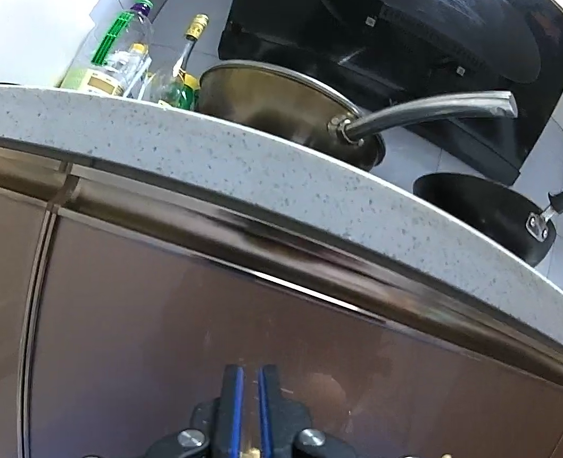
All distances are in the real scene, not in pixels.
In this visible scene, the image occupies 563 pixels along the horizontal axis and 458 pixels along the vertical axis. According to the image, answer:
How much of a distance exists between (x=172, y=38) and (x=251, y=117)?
1.851 feet

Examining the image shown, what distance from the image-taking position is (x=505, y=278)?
20.2 cm

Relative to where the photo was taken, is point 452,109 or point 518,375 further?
point 452,109

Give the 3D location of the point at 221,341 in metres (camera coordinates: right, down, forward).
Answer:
(-0.036, 0.067, 0.187)

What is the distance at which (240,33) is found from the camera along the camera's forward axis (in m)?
0.693

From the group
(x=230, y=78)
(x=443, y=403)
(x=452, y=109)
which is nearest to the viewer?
(x=443, y=403)

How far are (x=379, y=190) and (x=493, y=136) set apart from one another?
31.32 inches

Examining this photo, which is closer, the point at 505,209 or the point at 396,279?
the point at 396,279

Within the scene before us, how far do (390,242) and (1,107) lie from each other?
29.6 centimetres

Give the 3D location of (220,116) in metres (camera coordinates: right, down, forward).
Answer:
(-0.084, -0.166, 0.453)

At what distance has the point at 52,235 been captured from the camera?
178 millimetres

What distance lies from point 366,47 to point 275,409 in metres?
0.799

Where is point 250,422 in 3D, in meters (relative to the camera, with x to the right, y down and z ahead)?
(-0.018, 0.123, 0.183)

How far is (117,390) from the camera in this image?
0.177 m

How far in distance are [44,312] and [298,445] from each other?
196 mm

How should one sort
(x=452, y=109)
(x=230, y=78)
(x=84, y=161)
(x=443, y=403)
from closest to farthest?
(x=84, y=161)
(x=443, y=403)
(x=452, y=109)
(x=230, y=78)

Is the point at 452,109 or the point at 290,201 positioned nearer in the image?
the point at 290,201

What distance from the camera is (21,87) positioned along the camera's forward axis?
0.564ft

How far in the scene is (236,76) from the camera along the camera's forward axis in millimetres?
410

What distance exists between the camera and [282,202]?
0.613 ft

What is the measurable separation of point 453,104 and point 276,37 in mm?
558

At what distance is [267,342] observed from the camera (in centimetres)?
19.0

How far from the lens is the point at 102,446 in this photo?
0.566 ft
